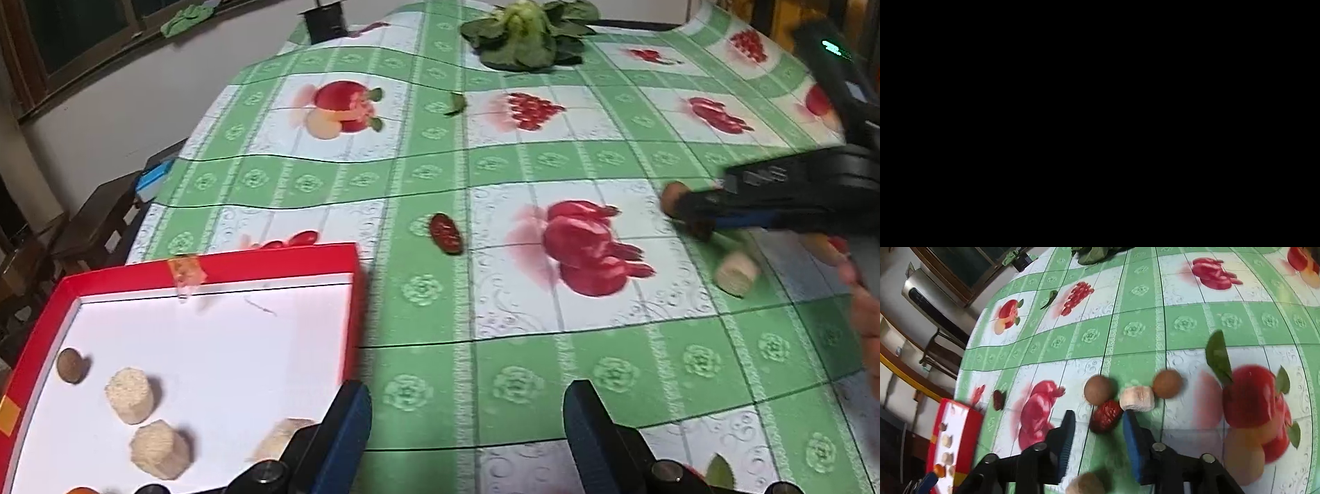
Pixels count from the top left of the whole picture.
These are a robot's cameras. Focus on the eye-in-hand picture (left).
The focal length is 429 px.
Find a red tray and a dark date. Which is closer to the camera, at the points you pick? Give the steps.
Red tray: pixel (350, 308), depth ≈ 20.2 cm
Dark date: pixel (443, 234), depth ≈ 25.8 cm
Depths: 20.2 < 25.8
Answer: red tray
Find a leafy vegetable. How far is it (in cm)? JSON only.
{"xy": [523, 30], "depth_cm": 46.8}
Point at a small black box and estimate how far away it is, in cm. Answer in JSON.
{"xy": [323, 20], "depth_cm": 48.6}
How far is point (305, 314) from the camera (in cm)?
22.9
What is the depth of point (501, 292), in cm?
23.7
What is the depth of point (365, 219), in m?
0.295
